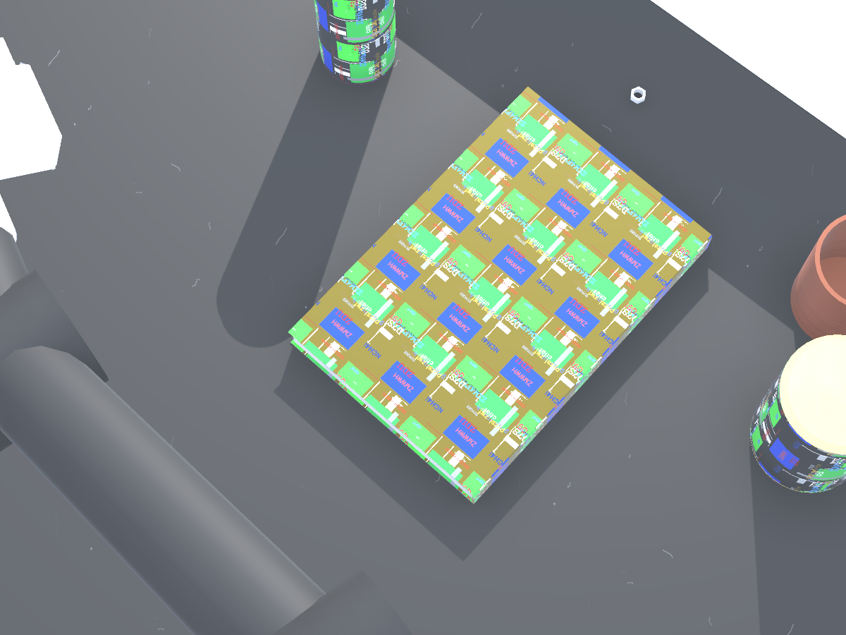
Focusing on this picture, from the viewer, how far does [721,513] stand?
1132mm

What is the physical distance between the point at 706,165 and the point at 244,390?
351 millimetres

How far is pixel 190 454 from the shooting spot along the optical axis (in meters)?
1.145

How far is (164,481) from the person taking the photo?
79.0cm

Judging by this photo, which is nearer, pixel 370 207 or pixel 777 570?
pixel 777 570

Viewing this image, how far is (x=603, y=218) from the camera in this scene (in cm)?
117.2

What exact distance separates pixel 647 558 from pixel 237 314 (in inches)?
12.36

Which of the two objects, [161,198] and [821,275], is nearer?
[821,275]

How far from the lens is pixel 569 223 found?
1171mm

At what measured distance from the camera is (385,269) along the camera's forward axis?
3.809 feet

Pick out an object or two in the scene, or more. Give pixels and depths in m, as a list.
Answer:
- book (500,293): 1.155 m

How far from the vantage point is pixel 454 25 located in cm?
124.3

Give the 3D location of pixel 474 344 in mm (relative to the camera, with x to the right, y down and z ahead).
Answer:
(34, 18, 1144)

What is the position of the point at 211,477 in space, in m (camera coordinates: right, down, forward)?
(-0.137, 0.103, 1.140)

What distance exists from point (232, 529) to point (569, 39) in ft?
1.919

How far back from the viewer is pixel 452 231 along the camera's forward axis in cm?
116.9

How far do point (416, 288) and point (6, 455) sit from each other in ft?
0.945
